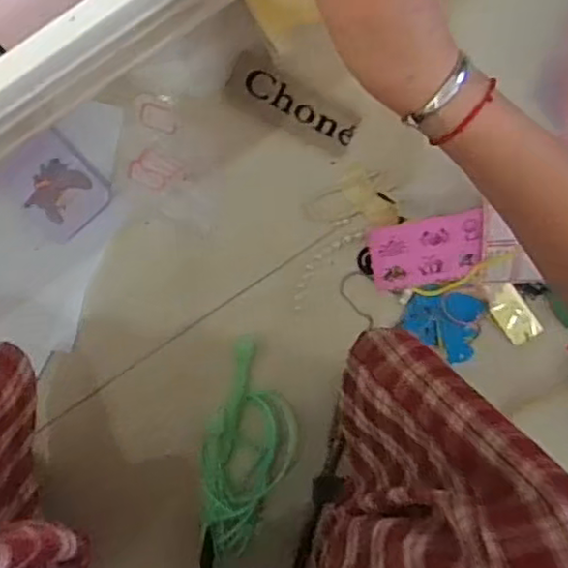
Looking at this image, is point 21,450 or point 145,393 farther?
point 145,393

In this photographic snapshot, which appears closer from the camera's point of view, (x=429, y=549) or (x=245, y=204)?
(x=429, y=549)

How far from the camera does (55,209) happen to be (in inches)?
21.66

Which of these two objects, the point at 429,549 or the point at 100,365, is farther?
the point at 100,365

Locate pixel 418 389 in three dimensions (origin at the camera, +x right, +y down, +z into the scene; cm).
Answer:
(8.3, 6.4, 41.9)

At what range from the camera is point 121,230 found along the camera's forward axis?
1.923ft

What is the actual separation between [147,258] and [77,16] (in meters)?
0.327

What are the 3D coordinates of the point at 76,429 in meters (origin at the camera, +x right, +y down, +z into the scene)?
(-0.192, 0.133, 0.630)

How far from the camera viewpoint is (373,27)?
0.997 ft

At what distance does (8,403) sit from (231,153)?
10.49 inches

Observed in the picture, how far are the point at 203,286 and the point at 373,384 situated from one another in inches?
7.84

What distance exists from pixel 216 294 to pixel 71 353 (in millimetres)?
144

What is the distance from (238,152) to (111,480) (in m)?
0.330

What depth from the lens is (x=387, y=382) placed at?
0.460 m

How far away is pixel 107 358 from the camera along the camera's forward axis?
0.623m

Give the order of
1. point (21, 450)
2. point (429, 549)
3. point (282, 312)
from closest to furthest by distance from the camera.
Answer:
point (429, 549) → point (21, 450) → point (282, 312)

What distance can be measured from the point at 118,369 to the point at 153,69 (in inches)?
10.82

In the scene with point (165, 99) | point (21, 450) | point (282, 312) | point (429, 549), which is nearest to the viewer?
point (429, 549)

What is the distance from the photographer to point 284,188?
585mm

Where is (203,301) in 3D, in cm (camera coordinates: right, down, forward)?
(-7.3, 1.5, 61.0)

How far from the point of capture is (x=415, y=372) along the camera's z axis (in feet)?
1.430

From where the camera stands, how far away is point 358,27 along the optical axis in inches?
12.02

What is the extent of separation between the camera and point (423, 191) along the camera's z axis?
0.581m
